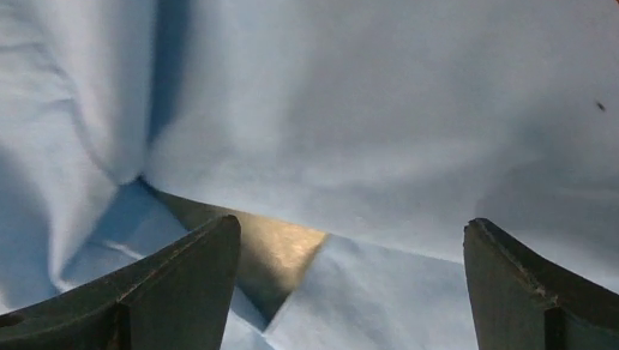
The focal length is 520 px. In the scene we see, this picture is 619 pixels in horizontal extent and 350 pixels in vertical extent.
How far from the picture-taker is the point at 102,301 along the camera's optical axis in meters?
0.089

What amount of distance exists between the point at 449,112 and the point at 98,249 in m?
0.120

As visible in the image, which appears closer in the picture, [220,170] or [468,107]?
[468,107]

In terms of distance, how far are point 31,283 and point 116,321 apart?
108 millimetres

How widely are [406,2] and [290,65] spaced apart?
0.040 meters

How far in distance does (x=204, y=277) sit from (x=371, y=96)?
0.073 meters

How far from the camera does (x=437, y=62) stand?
0.147 meters

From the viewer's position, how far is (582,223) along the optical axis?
14.5 centimetres

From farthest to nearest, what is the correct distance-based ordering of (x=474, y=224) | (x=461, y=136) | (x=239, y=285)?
(x=239, y=285) → (x=461, y=136) → (x=474, y=224)

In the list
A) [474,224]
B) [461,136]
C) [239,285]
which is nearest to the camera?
[474,224]

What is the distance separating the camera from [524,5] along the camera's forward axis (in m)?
0.131

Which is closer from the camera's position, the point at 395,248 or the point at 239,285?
the point at 395,248

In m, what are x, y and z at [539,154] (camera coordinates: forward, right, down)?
(0.145, 0.067, -0.006)

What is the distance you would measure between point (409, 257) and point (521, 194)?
4.9 cm

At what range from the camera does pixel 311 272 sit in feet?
0.645

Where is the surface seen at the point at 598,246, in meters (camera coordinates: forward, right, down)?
(0.144, 0.085, 0.021)

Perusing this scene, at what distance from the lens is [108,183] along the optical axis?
170 millimetres

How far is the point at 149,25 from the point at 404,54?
2.96 inches

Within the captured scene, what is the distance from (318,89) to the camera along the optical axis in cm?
16.2

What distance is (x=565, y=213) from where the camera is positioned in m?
0.147

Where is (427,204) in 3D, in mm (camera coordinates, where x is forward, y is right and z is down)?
(165, 38, 9)

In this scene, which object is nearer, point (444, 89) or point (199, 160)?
point (444, 89)

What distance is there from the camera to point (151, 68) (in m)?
0.167
